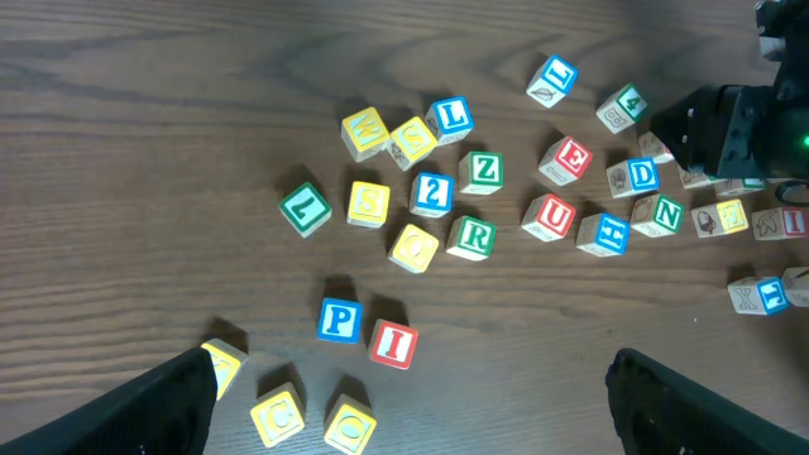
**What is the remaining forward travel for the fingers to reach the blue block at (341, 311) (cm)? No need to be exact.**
18 cm along the approach axis.

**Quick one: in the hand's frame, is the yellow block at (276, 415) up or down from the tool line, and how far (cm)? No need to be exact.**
Looks like 18 cm down.

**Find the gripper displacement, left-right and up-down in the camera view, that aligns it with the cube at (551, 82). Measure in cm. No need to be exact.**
Correction is 13 cm right and 3 cm up.

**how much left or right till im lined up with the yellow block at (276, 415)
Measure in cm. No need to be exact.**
It's 9 cm left.

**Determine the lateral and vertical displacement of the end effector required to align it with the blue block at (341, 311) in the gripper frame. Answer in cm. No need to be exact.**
The gripper should go 5 cm left and 12 cm down.

